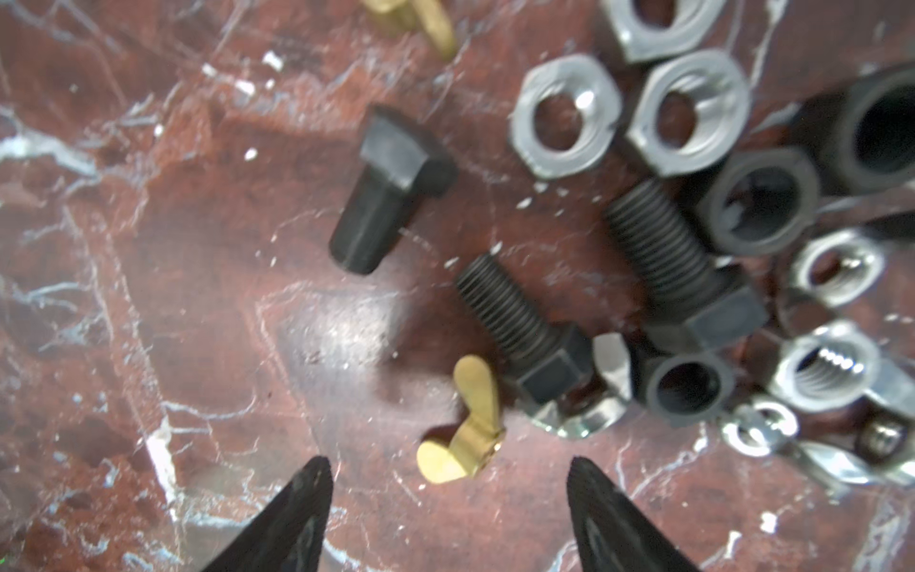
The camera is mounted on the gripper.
the small shiny silver nut at (573, 76) width estimate: 24 millimeters
depth of the small shiny silver nut at (573, 76): 75 millimeters
the dark nut at (751, 201) depth value: 86 millimeters
